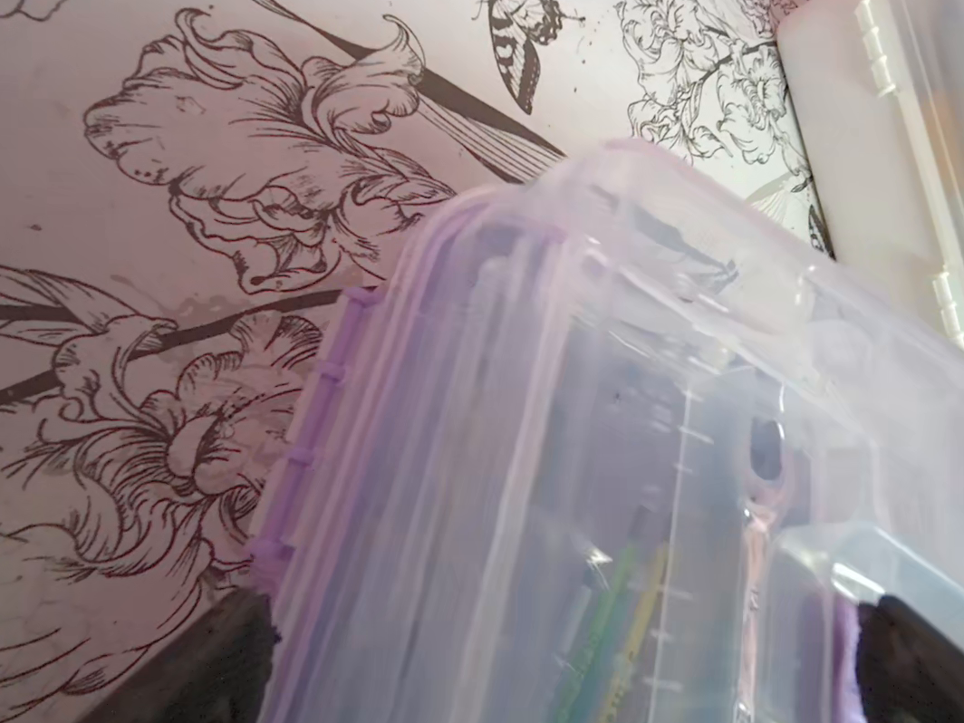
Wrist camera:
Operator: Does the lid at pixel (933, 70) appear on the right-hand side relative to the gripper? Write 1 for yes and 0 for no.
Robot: 1
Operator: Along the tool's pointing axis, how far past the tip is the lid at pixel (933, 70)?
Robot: ~293 millimetres
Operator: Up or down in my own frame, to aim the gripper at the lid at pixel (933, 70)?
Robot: up
